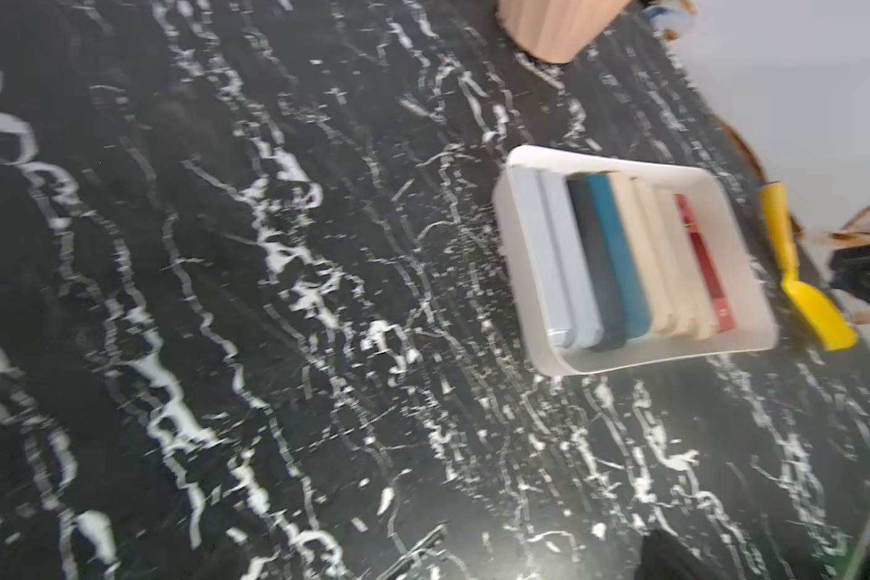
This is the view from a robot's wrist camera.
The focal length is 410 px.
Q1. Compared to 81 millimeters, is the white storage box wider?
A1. Yes

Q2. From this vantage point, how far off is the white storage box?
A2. About 400 millimeters

